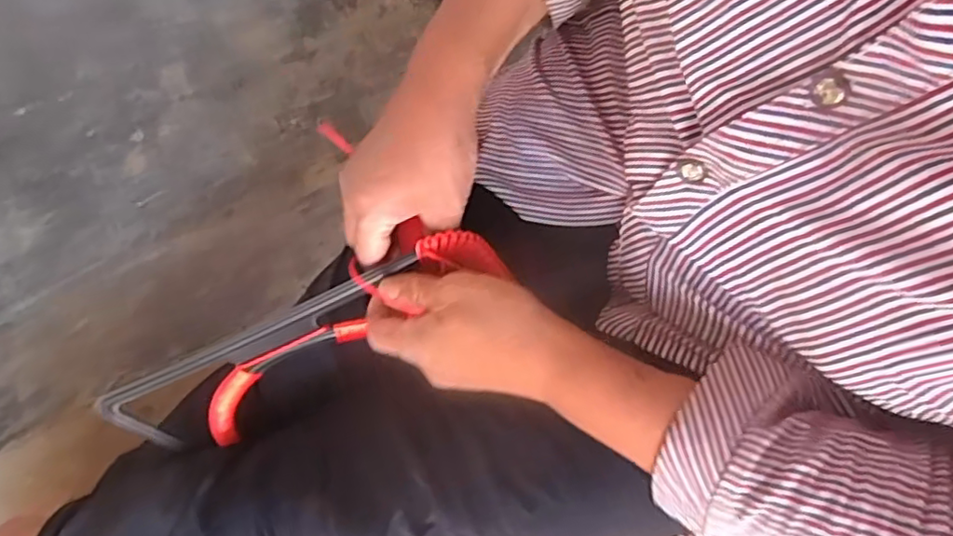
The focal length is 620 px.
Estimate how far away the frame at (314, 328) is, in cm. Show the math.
Opposite edges: (140, 435), (486, 240)
Actual span ≈ 28.8 cm
Apparent span = sqrt((486 - 140)^2 + (435 - 240)^2) = 397 px
Distance = focal length * actual span / apparent span = 620 * 28.8 / 397 = 45.0 cm
